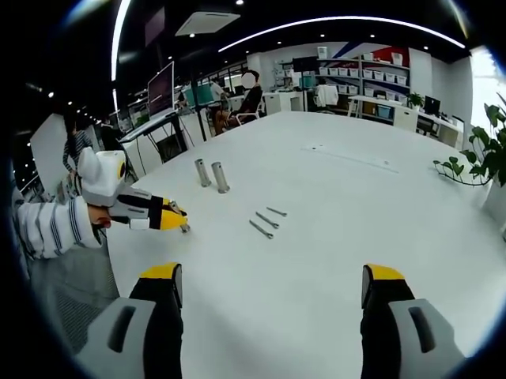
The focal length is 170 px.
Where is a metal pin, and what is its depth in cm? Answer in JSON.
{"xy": [224, 187], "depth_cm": 34.1}
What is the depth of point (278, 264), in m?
0.20
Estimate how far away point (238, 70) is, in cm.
510.8
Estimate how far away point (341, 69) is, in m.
3.72
